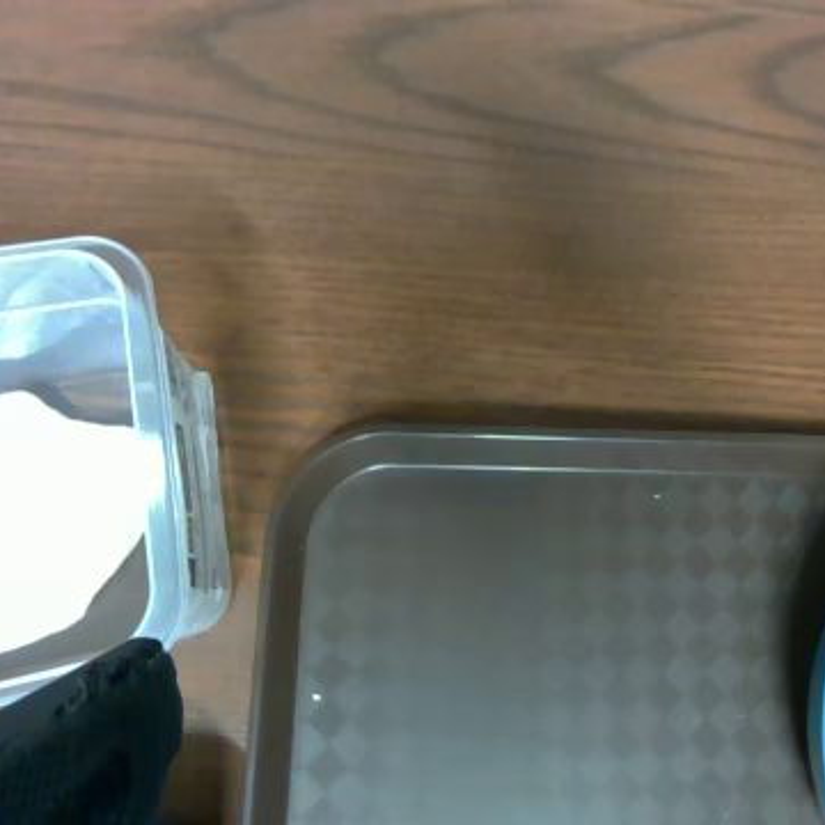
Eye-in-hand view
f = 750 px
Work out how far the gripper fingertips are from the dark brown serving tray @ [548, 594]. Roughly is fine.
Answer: The dark brown serving tray @ [548, 594] lies roughly 22 cm from the fingertips.
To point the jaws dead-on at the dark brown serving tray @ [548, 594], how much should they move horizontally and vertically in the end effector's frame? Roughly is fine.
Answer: To center the dark brown serving tray @ [548, 594] on the tool axis, the gripper moves 1 cm to the right and 13 cm down.
